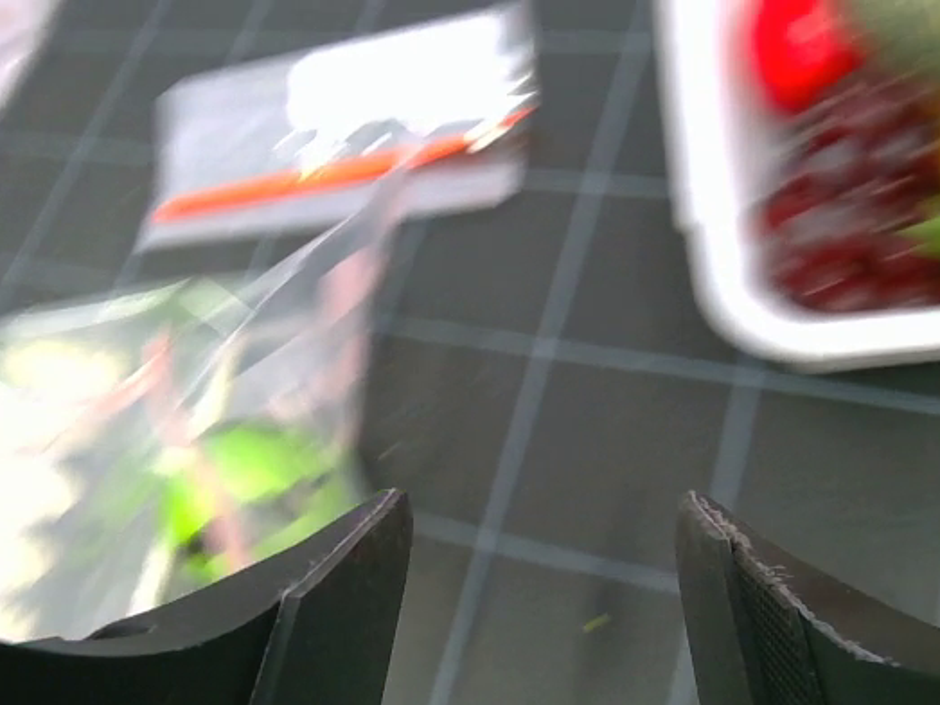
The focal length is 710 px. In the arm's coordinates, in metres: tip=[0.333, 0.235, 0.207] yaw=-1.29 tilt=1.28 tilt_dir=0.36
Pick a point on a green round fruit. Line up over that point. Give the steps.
Green round fruit: at (935, 40)
Going straight down, the gripper lands at: (656, 627)
Error right in the image ~ 0.125 m
Error up in the image ~ 0.180 m
Image right, in the arm's axes = (cos(yaw), sin(yaw)) = (cos(-1.29), sin(-1.29)) = (0.277, -0.961)
Image up, in the arm's axes = (-sin(yaw), cos(yaw)) = (0.961, 0.277)
Move = error right * image right + error up * image up = 0.125 * (0.277, -0.961) + 0.180 * (0.961, 0.277) = (0.208, -0.070) m
New position = tip + move = (0.333, 0.235) + (0.208, -0.070) = (0.541, 0.165) m
Length of the move = sqrt(0.208**2 + (-0.070)**2) = 0.219 m
Lined up before moving (within 0.02 m)? 0.219 >= 0.02, so no
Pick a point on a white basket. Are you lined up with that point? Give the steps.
White basket: at (719, 135)
Going straight down, the gripper lands at: (656, 627)
Error right in the image ~ 0.049 m
Error up in the image ~ 0.173 m
Image right, in the arm's axes = (cos(yaw), sin(yaw)) = (cos(-1.29), sin(-1.29)) = (0.277, -0.961)
Image up, in the arm's axes = (-sin(yaw), cos(yaw)) = (0.961, 0.277)
Move = error right * image right + error up * image up = 0.049 * (0.277, -0.961) + 0.173 * (0.961, 0.277) = (0.180, 0.001) m
New position = tip + move = (0.333, 0.235) + (0.180, 0.001) = (0.513, 0.236) m
Length of the move = sqrt(0.180**2 + 0.001**2) = 0.180 m
Lined up (within 0.02 m)? 0.180 >= 0.02, so no
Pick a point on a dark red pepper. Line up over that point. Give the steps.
Dark red pepper: at (795, 45)
Going straight down, the gripper lands at: (656, 627)
Error right in the image ~ 0.089 m
Error up in the image ~ 0.249 m
Image right, in the arm's axes = (cos(yaw), sin(yaw)) = (cos(-1.29), sin(-1.29)) = (0.277, -0.961)
Image up, in the arm's axes = (-sin(yaw), cos(yaw)) = (0.961, 0.277)
Move = error right * image right + error up * image up = 0.089 * (0.277, -0.961) + 0.249 * (0.961, 0.277) = (0.264, -0.017) m
New position = tip + move = (0.333, 0.235) + (0.264, -0.017) = (0.597, 0.218) m
Length of the move = sqrt(0.264**2 + (-0.017)**2) = 0.265 m
Lined up before moving (within 0.02 m)? 0.265 >= 0.02, so no
